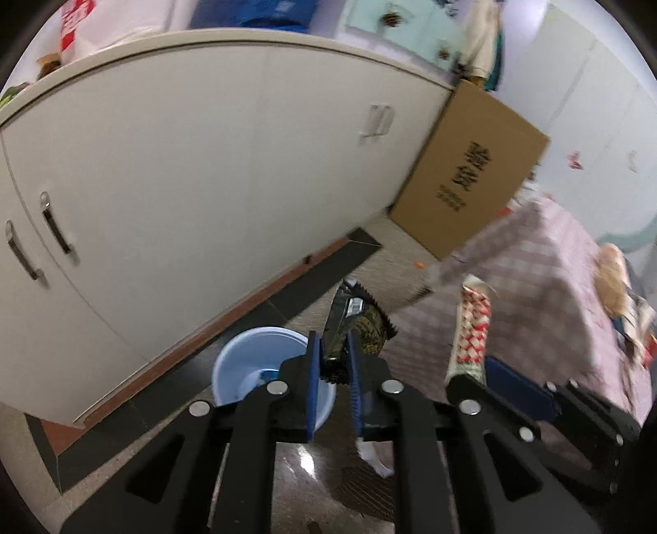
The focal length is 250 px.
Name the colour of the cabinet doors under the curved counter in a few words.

White

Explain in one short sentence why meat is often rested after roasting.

Resting helps the meat keep more of its juices when it is cut.

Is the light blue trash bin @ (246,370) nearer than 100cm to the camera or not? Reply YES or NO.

YES

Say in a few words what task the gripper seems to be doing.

Putting a wrapper into a bin

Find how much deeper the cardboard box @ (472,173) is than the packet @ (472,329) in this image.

78.0cm

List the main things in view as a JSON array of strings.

["gripper", "dark packet", "light blue bin", "white cabinets", "curved counter", "cardboard box", "checked cloth", "red and white packet"]

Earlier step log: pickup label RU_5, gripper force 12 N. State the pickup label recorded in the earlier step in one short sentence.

The pickup label was RU_5.

